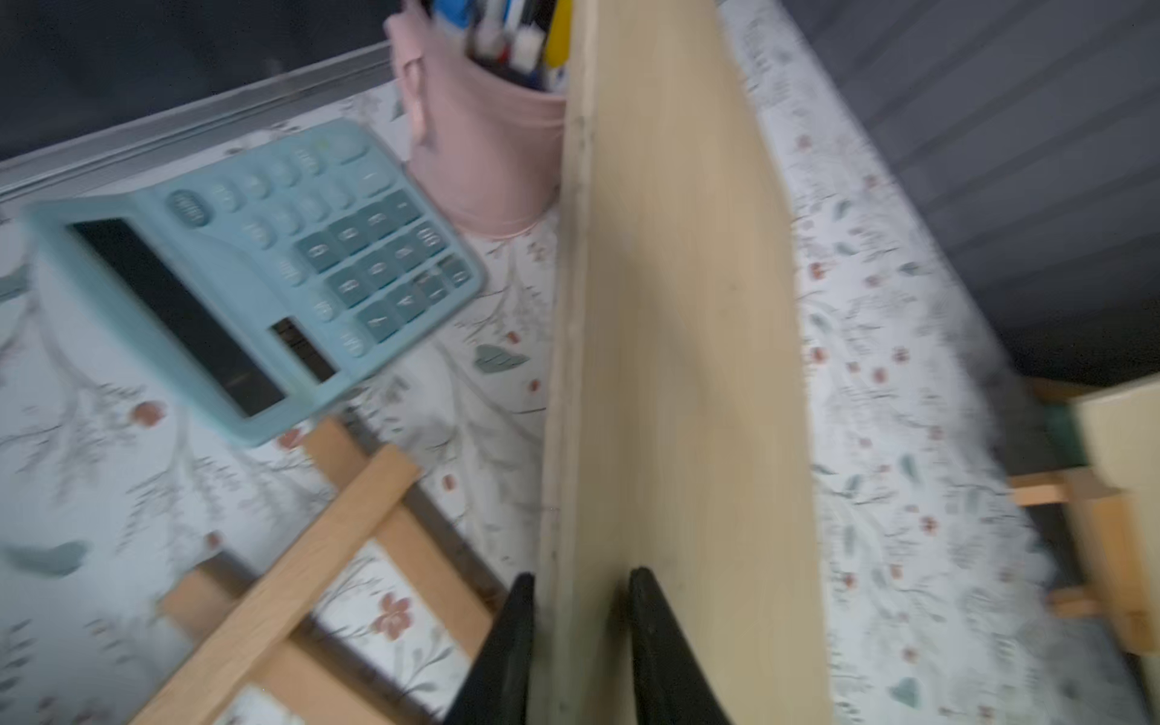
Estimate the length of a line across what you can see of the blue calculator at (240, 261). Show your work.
Actual size ≈ 14.8 cm
Edges: (129, 346), (390, 147)
Size in pixels = √((390 - 129)² + (346 - 147)²) = 328 px
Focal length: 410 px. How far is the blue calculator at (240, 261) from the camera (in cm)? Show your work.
Distance from the camera = focal length · actual size / size in pixels = 410 · 14.8 / 328 = 18.5 cm
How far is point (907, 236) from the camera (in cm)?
41.8
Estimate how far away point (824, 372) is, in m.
0.34
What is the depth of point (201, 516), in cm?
18.8
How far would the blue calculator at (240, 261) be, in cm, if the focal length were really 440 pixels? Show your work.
Distance from the camera = focal length · actual size / size in pixels = 440 · 14.8 / 328 = 19.9 cm
